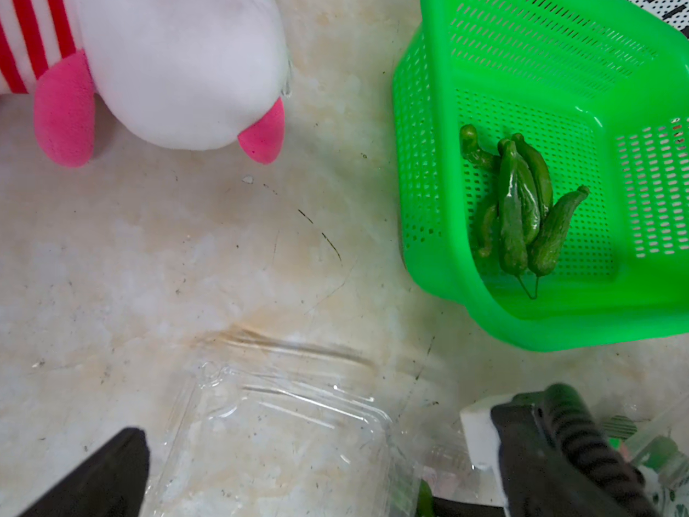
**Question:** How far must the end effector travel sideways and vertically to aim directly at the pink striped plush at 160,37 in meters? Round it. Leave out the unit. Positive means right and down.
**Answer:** -0.08, -0.09

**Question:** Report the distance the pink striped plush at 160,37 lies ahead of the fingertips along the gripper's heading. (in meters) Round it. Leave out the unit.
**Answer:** 0.13

